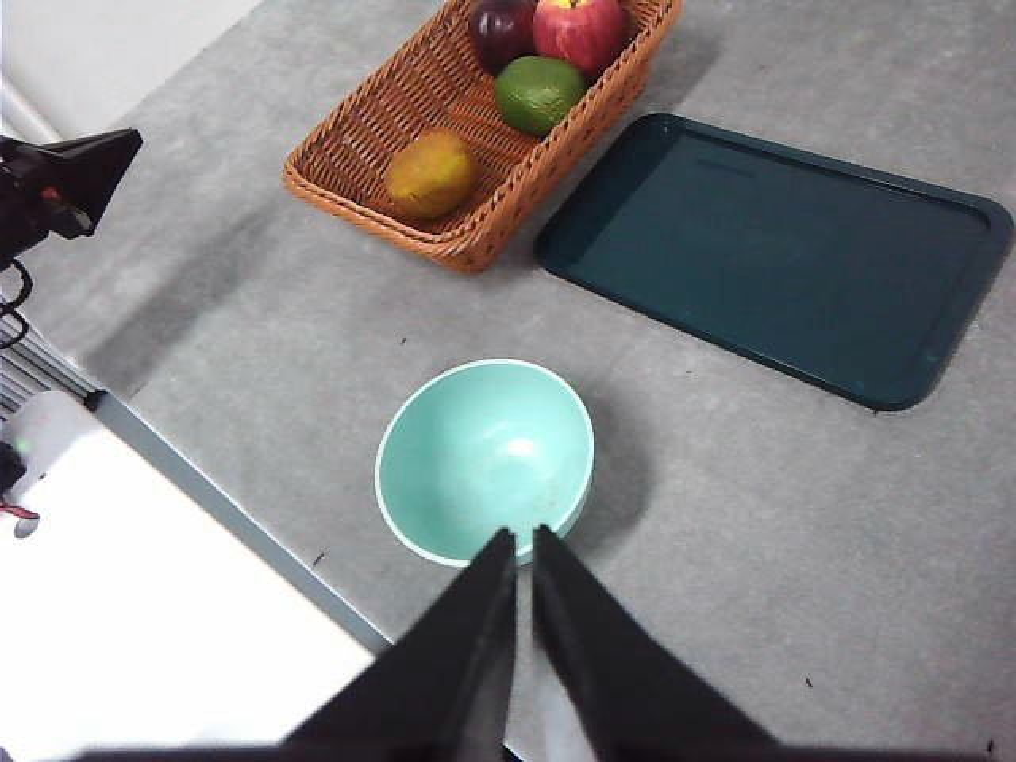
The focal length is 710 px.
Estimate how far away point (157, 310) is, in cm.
57.7
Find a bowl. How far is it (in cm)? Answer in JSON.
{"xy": [484, 459], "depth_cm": 42.5}
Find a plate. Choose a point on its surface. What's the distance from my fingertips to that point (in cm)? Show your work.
Where the fingertips would meet: pixel (526, 550), depth ≈ 12.3 cm
Plate: pixel (778, 253), depth ≈ 46.0 cm
Ahead = object depth − fingertip depth = 46.0 − 12.3 = 33.7 cm
Right of the fingertips ≈ 16.4 cm
Down from the fingertips ≈ -11.0 cm
Distance = √(ahead² + right² + down²) = √(33.7² + 16.4² + (-11.0)²) = 39.1 cm
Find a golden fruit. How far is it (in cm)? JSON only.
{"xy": [429, 172], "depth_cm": 50.9}
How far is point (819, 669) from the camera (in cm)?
33.6
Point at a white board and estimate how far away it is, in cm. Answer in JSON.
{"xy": [142, 604], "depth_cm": 44.0}
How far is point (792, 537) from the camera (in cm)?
37.0
